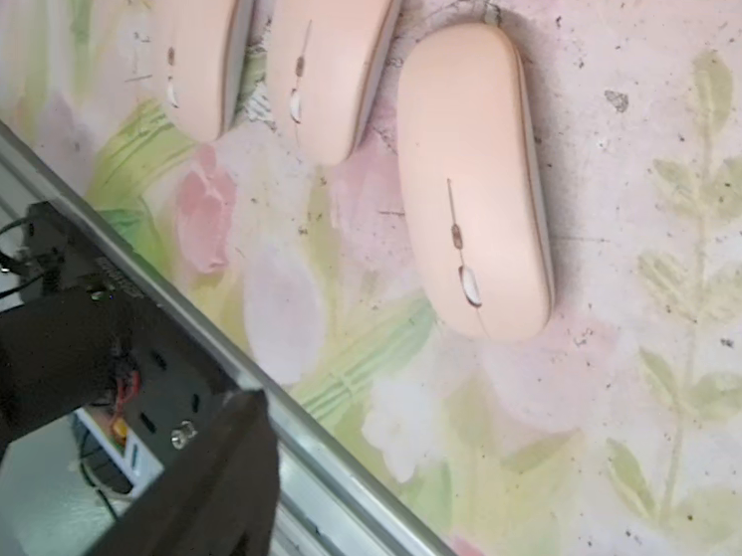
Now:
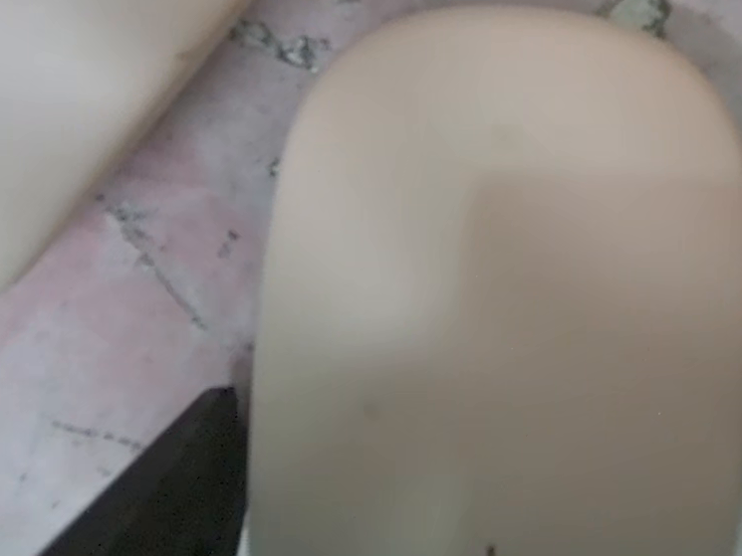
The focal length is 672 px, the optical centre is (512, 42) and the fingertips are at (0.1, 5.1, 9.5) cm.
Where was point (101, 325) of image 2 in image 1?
[381, 171]
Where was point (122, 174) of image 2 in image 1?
[373, 118]
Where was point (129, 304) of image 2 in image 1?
[388, 162]
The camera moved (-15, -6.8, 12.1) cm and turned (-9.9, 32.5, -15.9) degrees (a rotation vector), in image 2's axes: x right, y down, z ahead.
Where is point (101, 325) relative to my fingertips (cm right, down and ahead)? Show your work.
Same point in image 1: (381, 171)
Lens distortion: small
With the camera's turn undone = (381, 171) rotated by (9.9, -32.5, 15.9) degrees = (-143, -45)
Shift in y = -45 - 325 = -370 px
Pixels from centre = -45 - 42 = -87 px
Depth = (focal length * move down - pixels from centre * move ahead) / shift = (672 * (-6.8) - (-87) * 12.1) / (-370) = (-4569.6 - (-1052.7)) / (-370) = -3516.9 / (-370) = 9.5 cm
Right of the camera ≈ -5.8 cm
Down from the camera ≈ 3.8 cm
Offset = (right, down, depth) - fingertips = (-5.8, 3.8, 9.5) - (0.1, 5.1, 9.5) = (-5.9, -1.3, 0.0) cm
If I closed now, would that point be between the fingertips? no
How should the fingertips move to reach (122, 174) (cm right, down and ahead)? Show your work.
Same point in image 1: (373, 118)
Lens distortion: small
With the camera's turn undone = (373, 118) rotated by (9.9, -32.5, 15.9) degrees = (-141, -118)
Shift in y = -118 - 174 = -292 px
Pixels from centre = -118 - 42 = -160 px
Depth = (focal length * move down - pixels from centre * move ahead) / shift = (672 * (-6.8) - (-160) * 12.1) / (-292) = (-4569.6 - (-1936)) / (-292) = -2633.6 / (-292) = 9.0 cm
Right of the camera = (x - centre x) * depth / focal length = (122 - 512) * 9.0 / 672 = -5.2 cm
Down from the camera = (y - centre y) * depth / focal length = (174 - 42) * 9.0 / 672 = 1.8 cm
Offset = (right, down, depth) - fingertips = (-5.2, 1.8, 9.0) - (0.1, 5.1, 9.5) = (-5.3, -3.3, -0.5) cm
If I closed now, would that point be between the fingertips? no
